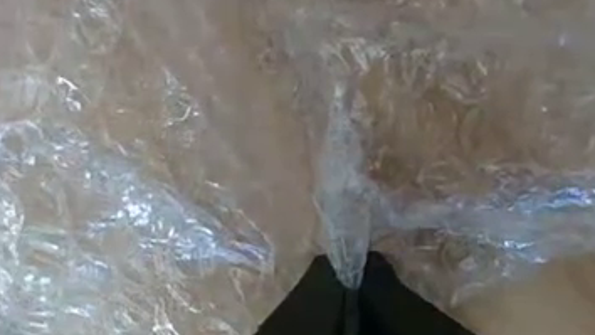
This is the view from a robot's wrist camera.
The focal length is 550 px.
The distance from the camera to the spot at (565, 125) is 9.4 cm.
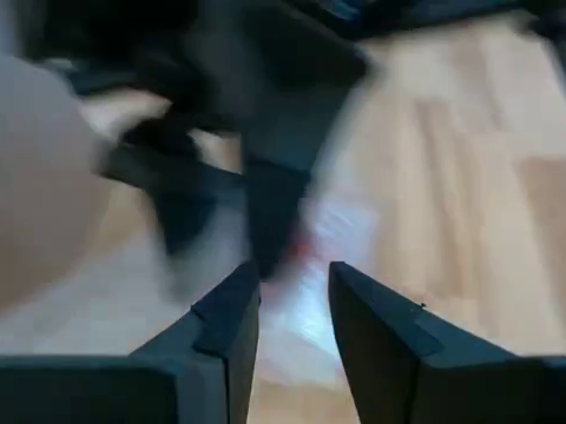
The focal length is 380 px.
The distance from the camera to the spot at (372, 112) is 40.0 cm.
